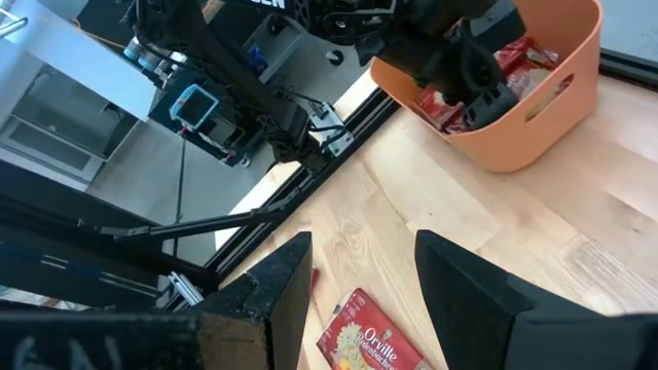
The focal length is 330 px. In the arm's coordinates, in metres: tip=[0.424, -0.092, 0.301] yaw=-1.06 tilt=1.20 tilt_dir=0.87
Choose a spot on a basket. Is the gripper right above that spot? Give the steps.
Basket: at (535, 113)
Where the gripper would land: below the picture
Gap right in the picture ≈ 0.072 m
Gap up in the picture ≈ 0.218 m
Picture right, in the arm's axes = (cos(yaw), sin(yaw)) = (cos(-1.06), sin(-1.06)) = (0.489, -0.872)
Picture up, in the arm's axes = (-sin(yaw), cos(yaw)) = (0.872, 0.489)
Move = gap right * picture right + gap up * picture up = 0.072 * (0.489, -0.872) + 0.218 * (0.872, 0.489) = (0.225, 0.044) m
Goal = tip + move = (0.424, -0.092) + (0.225, 0.044) = (0.649, -0.048) m
Distance to move = sqrt(0.225^2 + 0.044^2) = 0.229 m
Lined up (within 0.02 m)? 0.229 >= 0.02, so no
